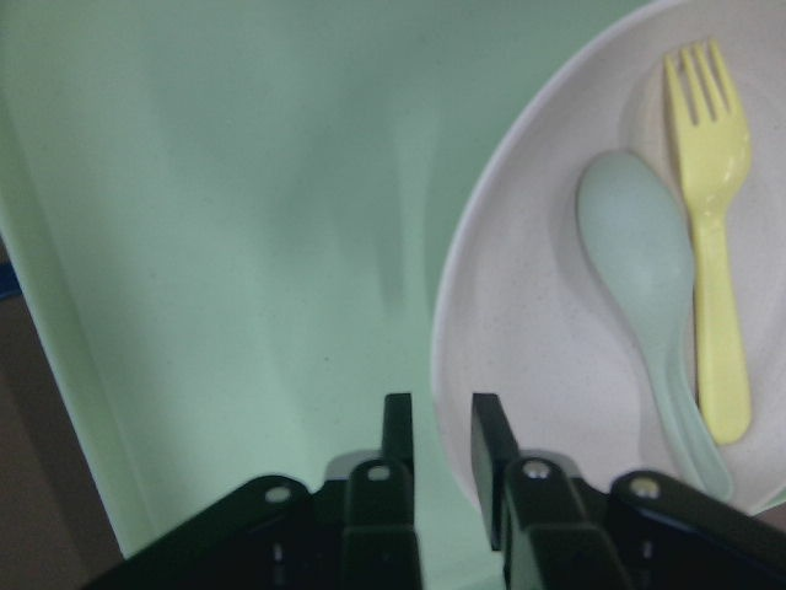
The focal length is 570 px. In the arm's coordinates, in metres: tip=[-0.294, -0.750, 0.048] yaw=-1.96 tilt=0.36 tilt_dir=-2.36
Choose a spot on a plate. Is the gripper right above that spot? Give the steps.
Plate: pixel (531, 331)
Going straight down, the gripper lands at: (444, 432)
Offset right in the image ≈ 0.052 m
Offset up in the image ≈ 0.005 m
Image right, in the arm's axes = (cos(yaw), sin(yaw)) = (cos(-1.96), sin(-1.96)) = (-0.379, -0.925)
Image up, in the arm's axes = (-sin(yaw), cos(yaw)) = (0.925, -0.379)
Move = offset right * image right + offset up * image up = 0.052 * (-0.379, -0.925) + 0.005 * (0.925, -0.379) = (-0.015, -0.050) m
New position = tip + move = (-0.294, -0.750) + (-0.015, -0.050) = (-0.309, -0.800) m
Distance to move = sqrt((-0.015)^2 + (-0.050)^2) = 0.052 m
Lined up (within 0.02 m)? 0.052 >= 0.02, so no
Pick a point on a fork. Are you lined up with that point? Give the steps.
Fork: pixel (710, 135)
Going straight down, the gripper lands at: (444, 432)
Offset right in the image ≈ 0.108 m
Offset up in the image ≈ 0.074 m
Image right, in the arm's axes = (cos(yaw), sin(yaw)) = (cos(-1.96), sin(-1.96)) = (-0.379, -0.925)
Image up, in the arm's axes = (-sin(yaw), cos(yaw)) = (0.925, -0.379)
Move = offset right * image right + offset up * image up = 0.108 * (-0.379, -0.925) + 0.074 * (0.925, -0.379) = (0.028, -0.128) m
New position = tip + move = (-0.294, -0.750) + (0.028, -0.128) = (-0.266, -0.878) m
Distance to move = sqrt(0.028^2 + (-0.128)^2) = 0.131 m
Lined up (within 0.02 m)? 0.131 >= 0.02, so no
